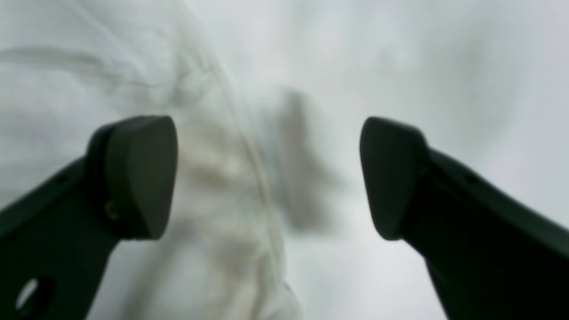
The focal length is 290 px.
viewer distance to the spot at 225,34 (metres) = 0.154
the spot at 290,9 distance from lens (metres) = 0.156
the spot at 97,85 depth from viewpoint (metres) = 0.148
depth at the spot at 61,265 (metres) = 0.059
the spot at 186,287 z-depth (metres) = 0.159
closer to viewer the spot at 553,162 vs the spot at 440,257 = spot at 440,257
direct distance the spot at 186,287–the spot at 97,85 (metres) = 0.119
